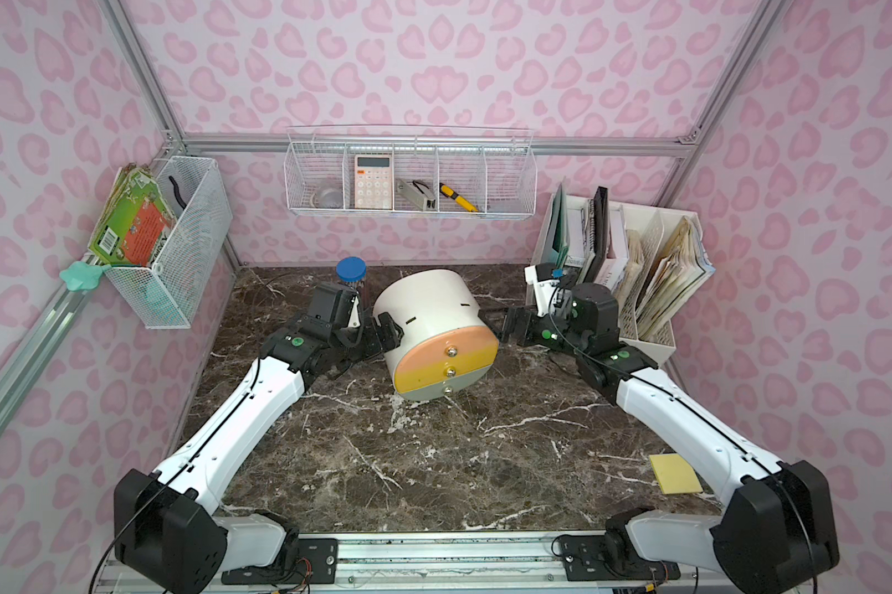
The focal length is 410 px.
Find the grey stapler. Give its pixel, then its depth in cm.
(414, 191), 102.2 cm
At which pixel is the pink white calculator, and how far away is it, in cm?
(372, 173), 96.6 cm
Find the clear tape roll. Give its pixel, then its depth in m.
(332, 198), 0.998 m
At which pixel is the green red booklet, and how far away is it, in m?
(136, 221), 0.745 m
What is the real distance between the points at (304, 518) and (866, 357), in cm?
98.3
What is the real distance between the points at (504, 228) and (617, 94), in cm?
41.4
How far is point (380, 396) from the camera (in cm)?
96.6
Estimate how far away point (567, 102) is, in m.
0.920
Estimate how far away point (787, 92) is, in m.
0.758
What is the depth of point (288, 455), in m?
0.881
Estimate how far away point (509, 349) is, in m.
1.044
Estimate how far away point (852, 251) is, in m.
0.657
